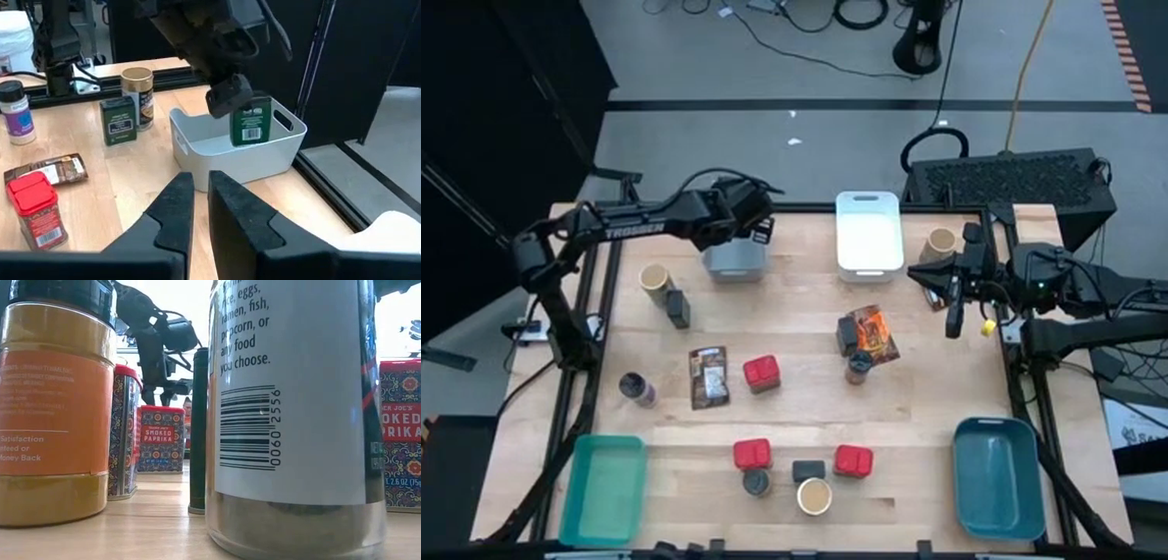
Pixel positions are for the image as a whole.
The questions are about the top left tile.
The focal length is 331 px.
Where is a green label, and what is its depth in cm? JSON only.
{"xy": [249, 123], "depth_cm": 50.9}
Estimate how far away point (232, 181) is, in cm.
9.5
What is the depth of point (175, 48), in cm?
41.4
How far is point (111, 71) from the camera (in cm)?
85.4
